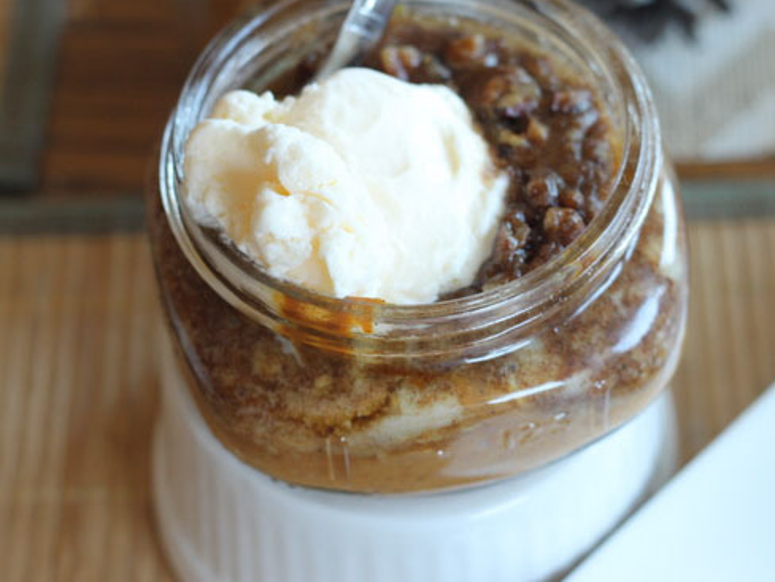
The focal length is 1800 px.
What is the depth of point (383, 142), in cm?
31.5
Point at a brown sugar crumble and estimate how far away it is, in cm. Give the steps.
Pixel: (515, 134)
Endpoints: (407, 19), (585, 226)
Size in pixels = √((585 - 407)² + (226 - 19)²) = 273 px
Actual size ≈ 5.1 cm
Depth = focal length · actual size / size in pixels = 1800 · 5.1 / 273 = 33.6 cm
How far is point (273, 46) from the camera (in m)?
0.352
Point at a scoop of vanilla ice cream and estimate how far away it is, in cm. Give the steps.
Pixel: (350, 186)
Endpoints: (185, 158), (499, 212)
Size in pixels = √((499 - 185)² + (212 - 158)²) = 319 px
Actual size ≈ 5.5 cm
Depth = focal length · actual size / size in pixels = 1800 · 5.5 / 319 = 31.0 cm
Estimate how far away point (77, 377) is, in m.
0.400
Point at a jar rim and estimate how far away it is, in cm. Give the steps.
Pixel: (454, 314)
Endpoints: (183, 252), (659, 147)
Size in pixels = √((659 - 183)² + (252 - 147)²) = 487 px
Actual size ≈ 8.5 cm
Depth = focal length · actual size / size in pixels = 1800 · 8.5 / 487 = 31.4 cm
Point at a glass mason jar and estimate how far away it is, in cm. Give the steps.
Pixel: (440, 349)
Endpoints: (183, 363), (678, 205)
Size in pixels = √((678 - 183)² + (363 - 205)²) = 520 px
Actual size ≈ 9.3 cm
Depth = focal length · actual size / size in pixels = 1800 · 9.3 / 520 = 32.2 cm
